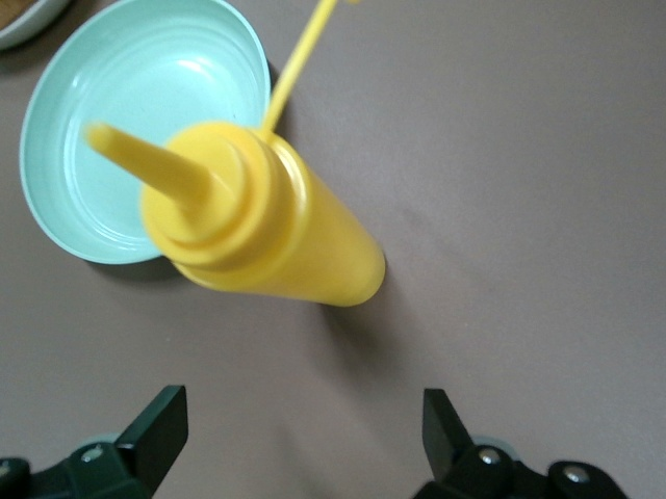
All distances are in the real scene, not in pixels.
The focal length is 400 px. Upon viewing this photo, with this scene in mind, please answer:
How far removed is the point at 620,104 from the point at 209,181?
0.764 ft

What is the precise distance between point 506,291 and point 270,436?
6.20 inches

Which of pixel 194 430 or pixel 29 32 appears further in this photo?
pixel 29 32

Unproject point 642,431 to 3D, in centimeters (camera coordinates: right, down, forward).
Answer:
(14.7, 8.7, 19.1)

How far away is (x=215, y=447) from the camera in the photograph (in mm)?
242

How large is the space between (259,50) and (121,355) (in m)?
0.22

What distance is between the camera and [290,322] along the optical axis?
0.801ft

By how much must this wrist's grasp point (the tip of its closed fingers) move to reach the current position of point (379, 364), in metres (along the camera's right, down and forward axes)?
(0.035, 0.004, 0.062)

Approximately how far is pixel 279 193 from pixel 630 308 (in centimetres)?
19.6

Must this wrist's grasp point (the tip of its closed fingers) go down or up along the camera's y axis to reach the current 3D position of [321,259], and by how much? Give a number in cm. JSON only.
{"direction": "up", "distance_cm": 5.7}

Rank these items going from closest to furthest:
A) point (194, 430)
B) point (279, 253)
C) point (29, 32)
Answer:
point (279, 253)
point (194, 430)
point (29, 32)

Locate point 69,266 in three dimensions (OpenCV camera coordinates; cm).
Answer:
(-19.8, 1.1, 29.6)

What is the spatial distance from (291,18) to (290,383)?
0.816 feet

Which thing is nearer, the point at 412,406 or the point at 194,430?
the point at 412,406

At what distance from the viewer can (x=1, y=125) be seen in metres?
0.34

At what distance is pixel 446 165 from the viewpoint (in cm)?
23.7

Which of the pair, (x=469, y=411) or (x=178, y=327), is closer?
(x=469, y=411)

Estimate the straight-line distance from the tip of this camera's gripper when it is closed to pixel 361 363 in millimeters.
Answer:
70

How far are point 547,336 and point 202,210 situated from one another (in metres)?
0.19

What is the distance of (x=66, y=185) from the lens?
29.8 centimetres

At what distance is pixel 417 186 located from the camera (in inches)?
9.44

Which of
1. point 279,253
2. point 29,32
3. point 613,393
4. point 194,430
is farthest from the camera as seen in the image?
point 29,32

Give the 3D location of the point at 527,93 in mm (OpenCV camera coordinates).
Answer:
(112, -92, 233)

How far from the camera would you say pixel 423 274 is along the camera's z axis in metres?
0.23

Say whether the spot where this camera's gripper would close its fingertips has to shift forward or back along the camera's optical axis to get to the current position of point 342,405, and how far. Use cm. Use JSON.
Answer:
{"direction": "forward", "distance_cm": 6.3}

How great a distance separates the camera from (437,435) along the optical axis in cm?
12.7

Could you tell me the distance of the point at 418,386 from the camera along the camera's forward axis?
0.717 feet
